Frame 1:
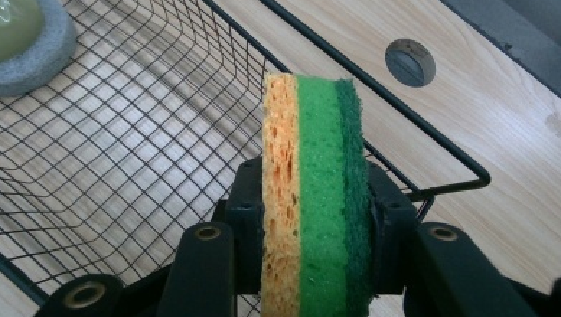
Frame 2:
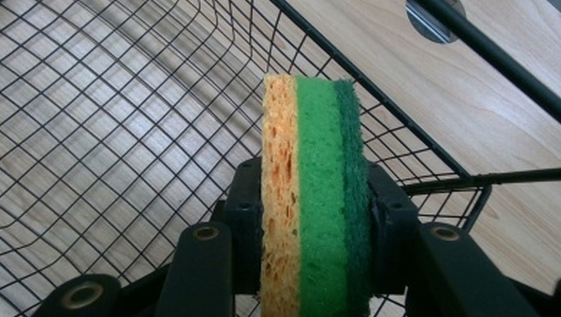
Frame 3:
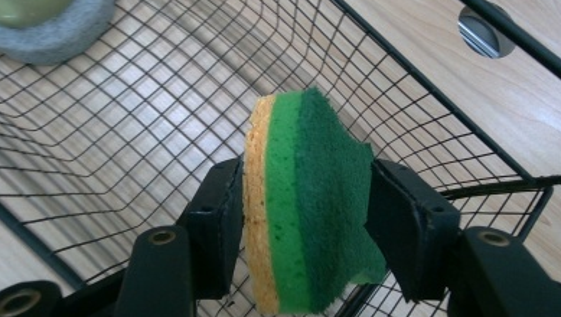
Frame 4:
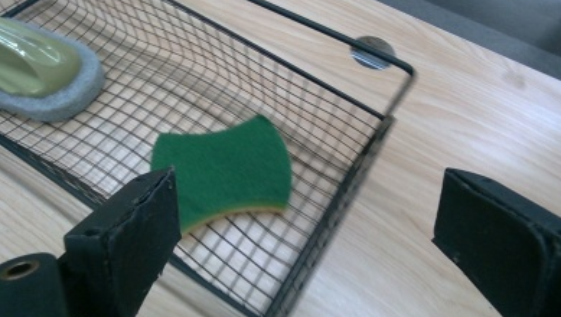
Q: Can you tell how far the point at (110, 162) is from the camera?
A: 9.9 inches
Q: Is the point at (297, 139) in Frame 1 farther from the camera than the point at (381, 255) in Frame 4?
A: no
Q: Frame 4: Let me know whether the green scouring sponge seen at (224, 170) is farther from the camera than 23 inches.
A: no
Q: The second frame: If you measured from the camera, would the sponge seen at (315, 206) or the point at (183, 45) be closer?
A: the sponge seen at (315, 206)
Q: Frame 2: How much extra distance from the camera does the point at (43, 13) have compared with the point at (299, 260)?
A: 3.8 inches
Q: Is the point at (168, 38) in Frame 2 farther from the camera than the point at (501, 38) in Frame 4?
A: no
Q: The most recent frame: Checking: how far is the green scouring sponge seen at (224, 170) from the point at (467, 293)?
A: 8.0 inches
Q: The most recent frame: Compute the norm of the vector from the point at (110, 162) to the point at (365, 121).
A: 8.8 inches
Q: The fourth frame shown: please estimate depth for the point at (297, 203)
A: 9.7 inches
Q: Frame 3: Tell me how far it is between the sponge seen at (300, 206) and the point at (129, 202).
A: 5.3 inches
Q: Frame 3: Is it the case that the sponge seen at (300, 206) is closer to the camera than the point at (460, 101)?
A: yes
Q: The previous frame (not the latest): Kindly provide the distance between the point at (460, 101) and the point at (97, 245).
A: 9.9 inches
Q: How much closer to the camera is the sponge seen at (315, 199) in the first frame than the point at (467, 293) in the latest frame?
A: 5.9 inches
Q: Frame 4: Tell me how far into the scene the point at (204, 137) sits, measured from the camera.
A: 10.5 inches
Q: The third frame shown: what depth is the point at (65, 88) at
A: 7.3 inches
